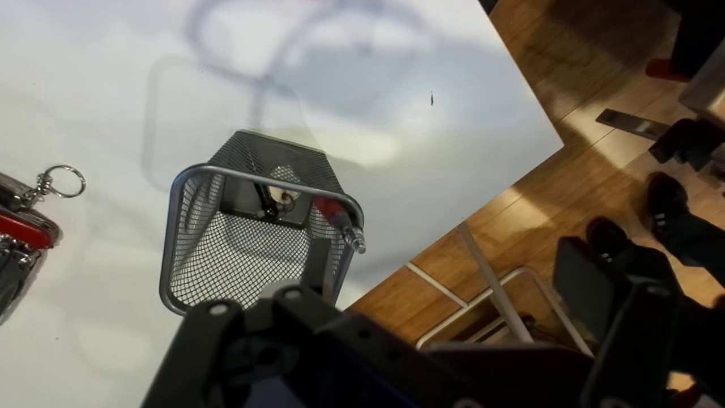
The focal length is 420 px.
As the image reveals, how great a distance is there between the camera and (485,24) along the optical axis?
298mm

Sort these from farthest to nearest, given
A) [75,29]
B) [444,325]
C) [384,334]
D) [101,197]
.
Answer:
1. [444,325]
2. [101,197]
3. [75,29]
4. [384,334]

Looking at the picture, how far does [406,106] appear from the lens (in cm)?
31.5

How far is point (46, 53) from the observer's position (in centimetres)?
26.7

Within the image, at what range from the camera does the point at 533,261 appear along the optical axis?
1369 millimetres

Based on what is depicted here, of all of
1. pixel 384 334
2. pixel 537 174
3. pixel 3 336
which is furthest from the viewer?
pixel 537 174

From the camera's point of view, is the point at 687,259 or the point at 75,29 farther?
the point at 687,259

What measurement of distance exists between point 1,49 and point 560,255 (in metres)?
0.343

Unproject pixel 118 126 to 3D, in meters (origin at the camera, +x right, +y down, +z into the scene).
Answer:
(-0.175, -0.057, 0.294)

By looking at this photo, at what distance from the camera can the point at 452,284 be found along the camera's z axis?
1361mm

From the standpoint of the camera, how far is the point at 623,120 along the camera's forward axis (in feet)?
1.538

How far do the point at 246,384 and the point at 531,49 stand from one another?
3.747ft

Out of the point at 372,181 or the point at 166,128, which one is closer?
the point at 166,128

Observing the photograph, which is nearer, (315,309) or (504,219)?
(315,309)

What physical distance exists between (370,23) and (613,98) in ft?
3.666

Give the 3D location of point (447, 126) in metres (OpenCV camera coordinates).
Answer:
(0.064, -0.064, 0.327)

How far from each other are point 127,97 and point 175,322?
0.204 metres

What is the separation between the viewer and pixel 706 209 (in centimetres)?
141.8

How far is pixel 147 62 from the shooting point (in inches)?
10.93

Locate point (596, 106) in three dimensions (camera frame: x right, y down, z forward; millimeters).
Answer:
(640, -281, 1157)

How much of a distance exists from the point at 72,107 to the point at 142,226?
9.8cm

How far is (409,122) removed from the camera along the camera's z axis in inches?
12.67

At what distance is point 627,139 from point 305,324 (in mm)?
1393
